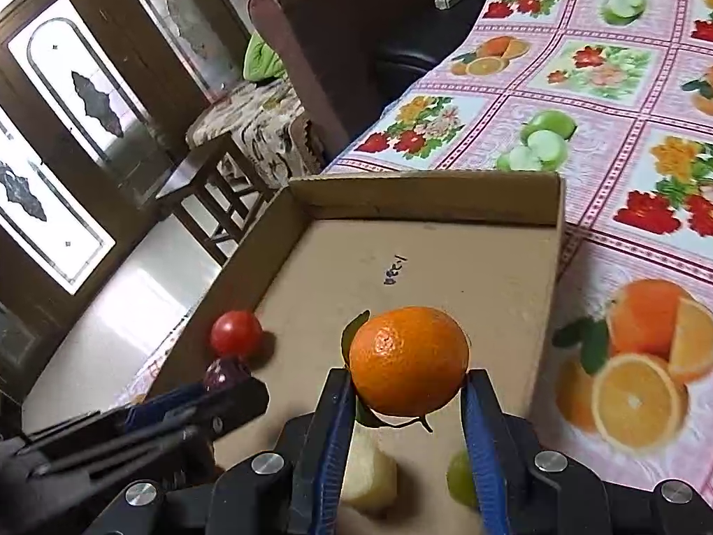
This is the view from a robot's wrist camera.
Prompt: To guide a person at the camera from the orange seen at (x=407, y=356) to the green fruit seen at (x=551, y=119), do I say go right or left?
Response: right

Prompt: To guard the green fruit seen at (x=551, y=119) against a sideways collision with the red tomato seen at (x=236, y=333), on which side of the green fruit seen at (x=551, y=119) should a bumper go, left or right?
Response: left

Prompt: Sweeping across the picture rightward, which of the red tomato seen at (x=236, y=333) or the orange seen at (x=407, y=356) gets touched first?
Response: the red tomato

